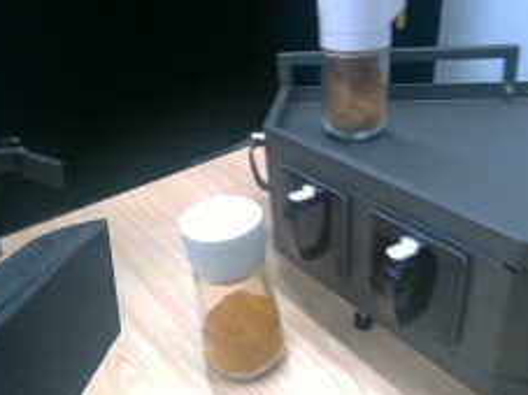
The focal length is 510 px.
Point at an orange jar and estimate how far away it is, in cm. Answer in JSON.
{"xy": [236, 291], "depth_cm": 36.2}
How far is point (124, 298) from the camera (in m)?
0.51
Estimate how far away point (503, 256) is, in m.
0.30
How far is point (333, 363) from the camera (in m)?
0.41
